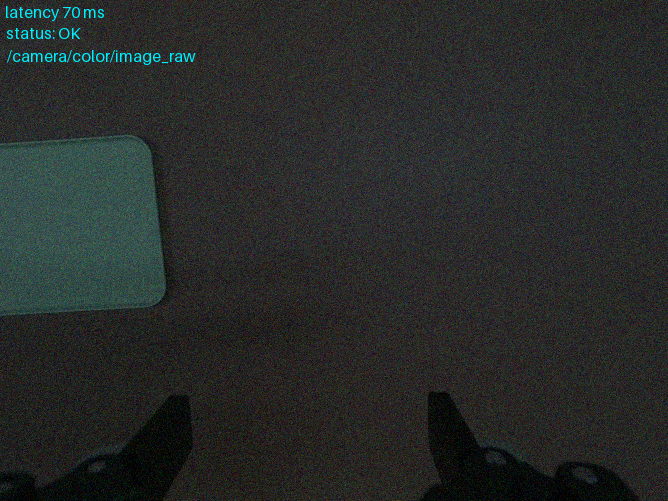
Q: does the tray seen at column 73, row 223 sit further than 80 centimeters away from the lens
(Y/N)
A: N
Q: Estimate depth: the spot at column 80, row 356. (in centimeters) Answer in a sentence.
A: The depth at the spot at column 80, row 356 is 66 centimeters.
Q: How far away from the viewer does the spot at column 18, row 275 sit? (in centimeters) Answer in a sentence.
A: The spot at column 18, row 275 sits 63 centimeters from the camera.
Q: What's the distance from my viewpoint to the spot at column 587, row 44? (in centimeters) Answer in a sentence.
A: The distance between the lens and the spot at column 587, row 44 is 58 centimeters.
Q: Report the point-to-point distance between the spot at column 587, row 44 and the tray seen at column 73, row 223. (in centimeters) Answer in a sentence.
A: Measured point to point, the spot at column 587, row 44 and the tray seen at column 73, row 223 are 82 centimeters apart.
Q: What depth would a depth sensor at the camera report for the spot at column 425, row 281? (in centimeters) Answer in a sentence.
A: The spot at column 425, row 281 appears at a camera distance of 63 centimeters.
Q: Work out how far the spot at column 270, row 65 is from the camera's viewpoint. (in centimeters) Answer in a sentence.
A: By my estimate, the spot at column 270, row 65 is 60 centimeters from the camera.
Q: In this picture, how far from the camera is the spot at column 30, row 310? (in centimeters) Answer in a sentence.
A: From the viewpoint of this photo, the spot at column 30, row 310 is 64 centimeters away.
